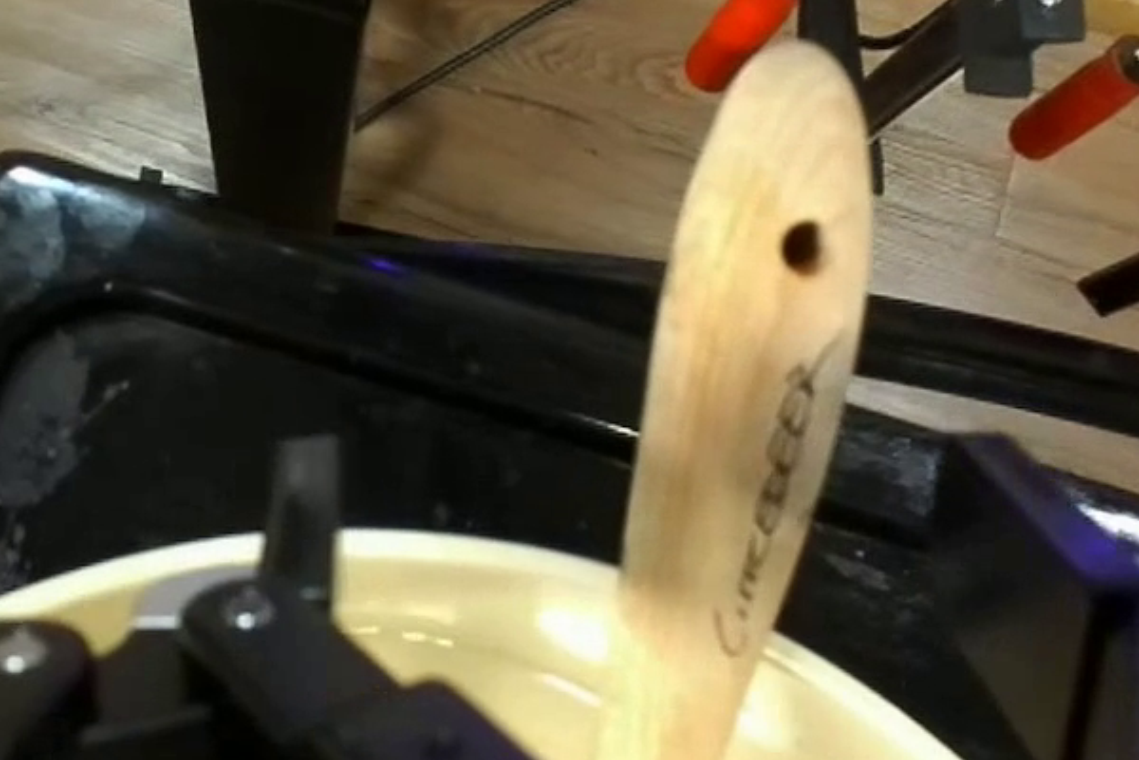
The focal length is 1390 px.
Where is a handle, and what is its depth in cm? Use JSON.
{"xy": [750, 413], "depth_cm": 15.6}
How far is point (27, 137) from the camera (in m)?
1.249
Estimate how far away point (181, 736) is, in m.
0.113
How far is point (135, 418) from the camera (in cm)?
30.3
